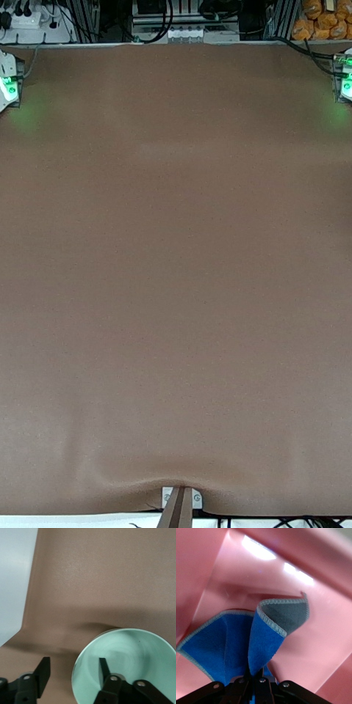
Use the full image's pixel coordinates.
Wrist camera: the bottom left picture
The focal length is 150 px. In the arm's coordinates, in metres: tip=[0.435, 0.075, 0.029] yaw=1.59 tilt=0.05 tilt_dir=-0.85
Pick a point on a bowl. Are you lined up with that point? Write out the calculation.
Bowl: pixel (131, 666)
Where the gripper would land: (74, 670)
Offset right in the picture ≈ 0.075 m
Offset up in the picture ≈ -0.013 m, ignoring height (the point only appears above the landing spot because of the viewpoint)
Picture right, in the arm's axes = (cos(yaw), sin(yaw)) = (cos(1.59), sin(1.59)) = (-0.019, 1.000)
Picture up, in the arm's axes = (-sin(yaw), cos(yaw)) = (-1.000, -0.019)
Move = offset right × picture right + offset up × picture up = 0.075 × (-0.019, 1.000) + (-0.013) × (-1.000, -0.019) = (0.012, 0.075) m
New position = tip + move = (0.435, 0.075) + (0.012, 0.075) = (0.447, 0.150) m
Distance to move = √(0.012² + 0.075²) = 0.076 m
Lined up (within 0.02 m)? 0.076 ≥ 0.02, so no
